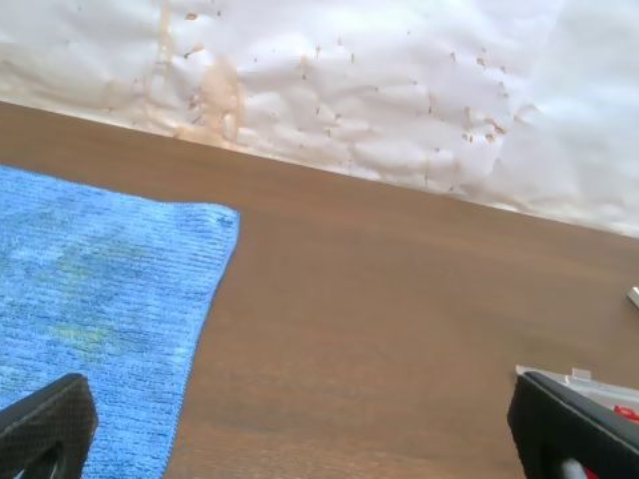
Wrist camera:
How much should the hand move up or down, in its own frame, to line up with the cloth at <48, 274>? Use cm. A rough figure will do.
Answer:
10 down
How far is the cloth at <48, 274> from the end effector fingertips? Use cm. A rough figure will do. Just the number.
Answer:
30
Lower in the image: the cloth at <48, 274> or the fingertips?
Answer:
the fingertips
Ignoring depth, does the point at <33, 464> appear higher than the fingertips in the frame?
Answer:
no
